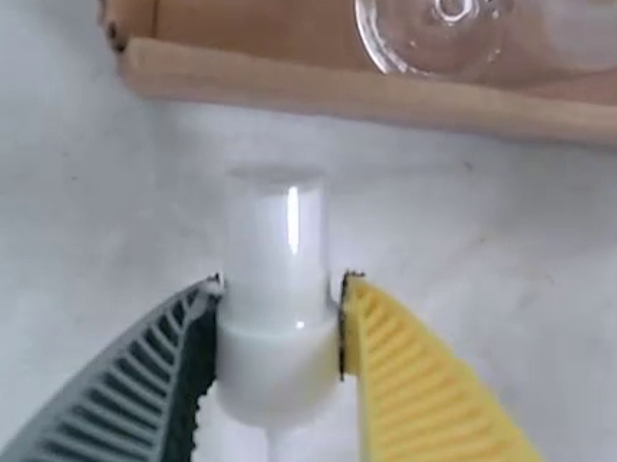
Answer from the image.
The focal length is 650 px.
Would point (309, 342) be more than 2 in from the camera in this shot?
Yes

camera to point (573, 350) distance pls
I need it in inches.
6.7 in

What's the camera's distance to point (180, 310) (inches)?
4.7 in

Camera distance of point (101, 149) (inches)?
5.9 in

